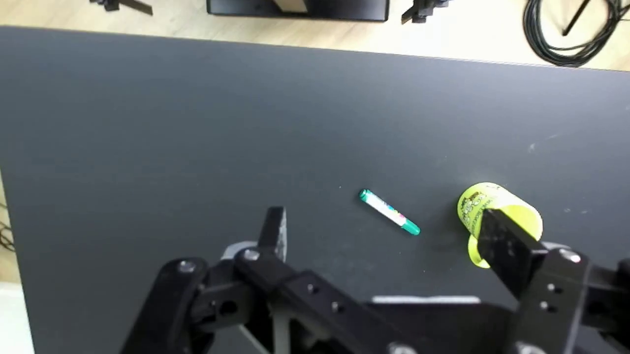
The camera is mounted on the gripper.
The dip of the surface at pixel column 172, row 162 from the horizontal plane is 0 deg.
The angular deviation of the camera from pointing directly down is 17 deg.
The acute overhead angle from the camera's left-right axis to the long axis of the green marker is 37 deg.
